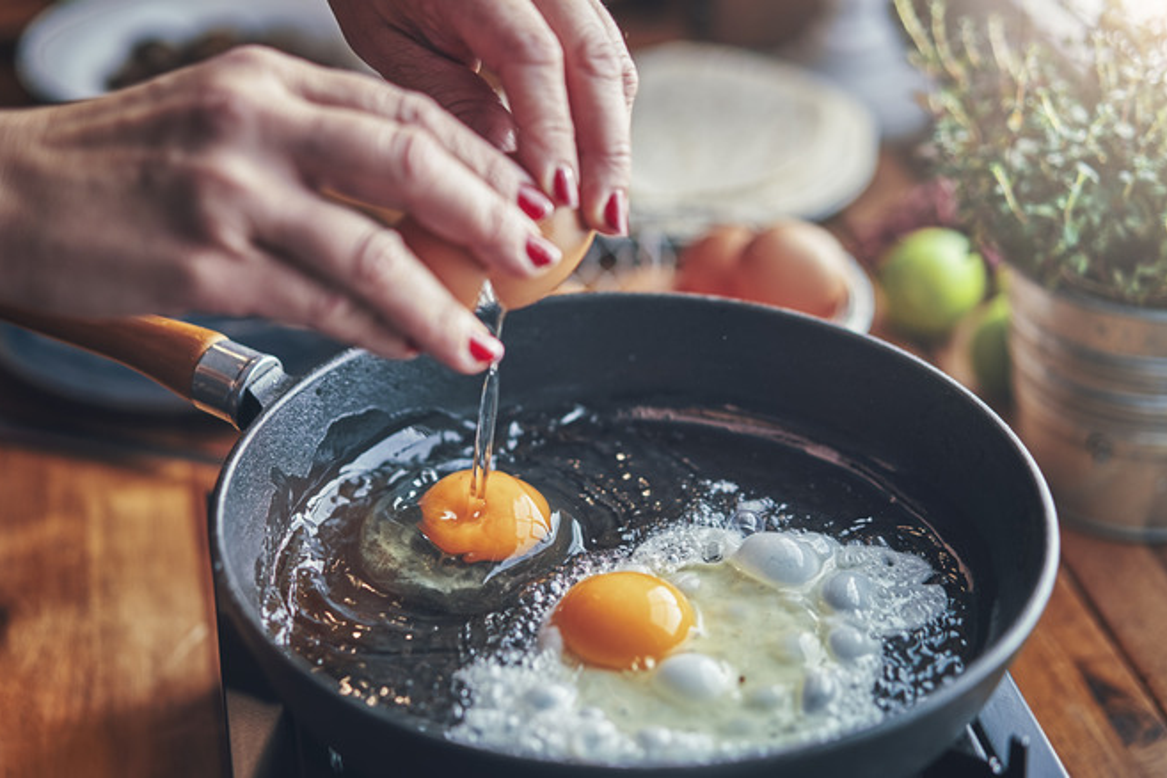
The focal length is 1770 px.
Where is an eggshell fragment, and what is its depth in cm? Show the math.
Location: (503, 286)
Opposite edges: (425, 263), (587, 253)
Size in pixels = √((587 - 425)² + (263 - 253)²) = 162 px
Physical size ≈ 4.8 cm
Distance = focal length · physical size / size in pixels = 1770 · 4.8 / 162 = 52.4 cm
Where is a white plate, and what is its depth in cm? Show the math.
Location: (741, 141)
Opposite edges: (631, 134), (876, 150)
Size in pixels = √((876 - 631)² + (150 - 134)²) = 246 px
Physical size ≈ 14.1 cm
Distance = focal length · physical size / size in pixels = 1770 · 14.1 / 246 = 101.5 cm
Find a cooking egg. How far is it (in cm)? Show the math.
Location: (707, 668)
Opposite edges: (448, 732), (942, 590)
Size in pixels = √((942 - 448)² + (732 - 590)²) = 514 px
Physical size ≈ 16.1 cm
Distance = focal length · physical size / size in pixels = 1770 · 16.1 / 514 = 55.4 cm
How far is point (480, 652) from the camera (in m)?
0.560
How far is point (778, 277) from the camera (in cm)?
82.3
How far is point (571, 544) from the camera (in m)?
0.609
